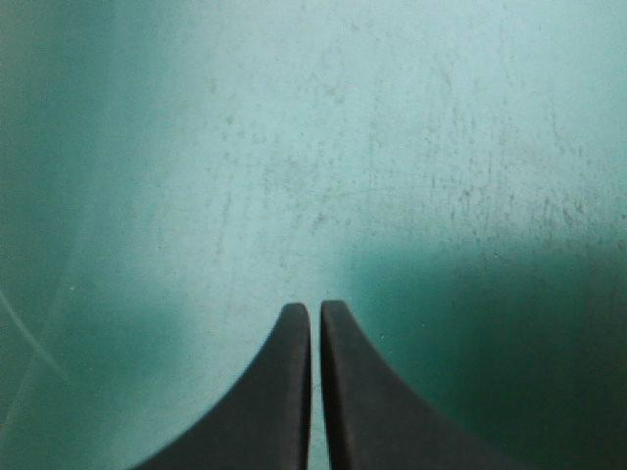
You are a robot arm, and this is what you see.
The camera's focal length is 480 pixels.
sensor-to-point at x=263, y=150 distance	27.9 centimetres
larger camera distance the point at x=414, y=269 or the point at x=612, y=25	the point at x=612, y=25
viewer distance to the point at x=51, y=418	22.0 centimetres
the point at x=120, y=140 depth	25.1 centimetres
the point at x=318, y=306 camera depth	27.6 centimetres
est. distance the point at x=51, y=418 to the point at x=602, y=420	34.4 centimetres
